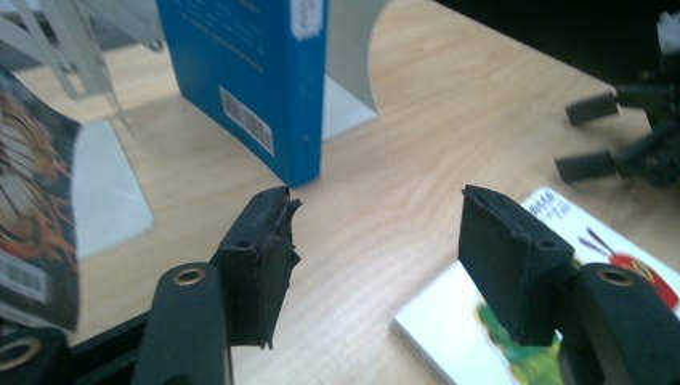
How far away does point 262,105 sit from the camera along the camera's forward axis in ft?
0.780

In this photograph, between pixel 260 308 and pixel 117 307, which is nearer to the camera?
pixel 260 308

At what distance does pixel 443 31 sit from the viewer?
1.612 feet

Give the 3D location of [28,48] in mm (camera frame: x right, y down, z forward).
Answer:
(-225, -103, 249)

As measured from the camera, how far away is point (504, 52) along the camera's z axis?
46.5 centimetres

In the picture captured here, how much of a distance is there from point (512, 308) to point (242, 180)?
0.233m

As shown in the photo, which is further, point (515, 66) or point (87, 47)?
point (515, 66)

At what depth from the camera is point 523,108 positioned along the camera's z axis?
1.251ft

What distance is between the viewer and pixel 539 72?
1.429 feet

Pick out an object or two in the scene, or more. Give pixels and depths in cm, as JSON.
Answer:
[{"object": "upright blue book", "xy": [249, 82], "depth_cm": 23.4}, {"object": "picture book", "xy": [483, 329], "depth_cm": 19.5}]

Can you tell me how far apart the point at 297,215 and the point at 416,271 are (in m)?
0.093

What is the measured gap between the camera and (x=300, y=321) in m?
0.206

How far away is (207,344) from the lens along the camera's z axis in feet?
0.170

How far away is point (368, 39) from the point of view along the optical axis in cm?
30.9

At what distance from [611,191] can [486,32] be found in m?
0.305

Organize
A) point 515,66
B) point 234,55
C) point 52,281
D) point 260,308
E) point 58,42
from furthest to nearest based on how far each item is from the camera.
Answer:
1. point 515,66
2. point 58,42
3. point 234,55
4. point 52,281
5. point 260,308

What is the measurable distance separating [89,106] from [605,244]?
440mm

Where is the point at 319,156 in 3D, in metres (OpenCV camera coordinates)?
(-0.015, -0.027, 0.265)
